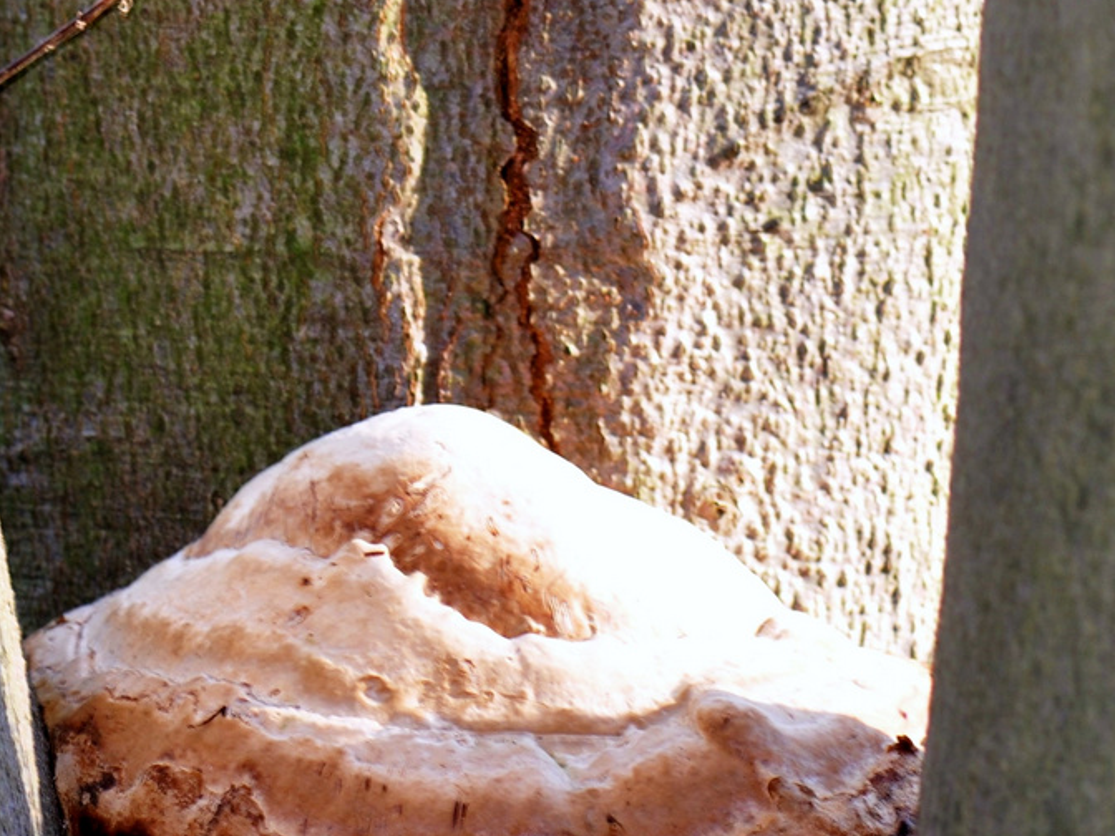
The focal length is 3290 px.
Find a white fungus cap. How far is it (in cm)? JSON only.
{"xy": [483, 745], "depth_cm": 70.7}
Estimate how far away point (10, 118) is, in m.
0.795
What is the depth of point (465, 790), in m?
0.697
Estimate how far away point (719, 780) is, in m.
0.714
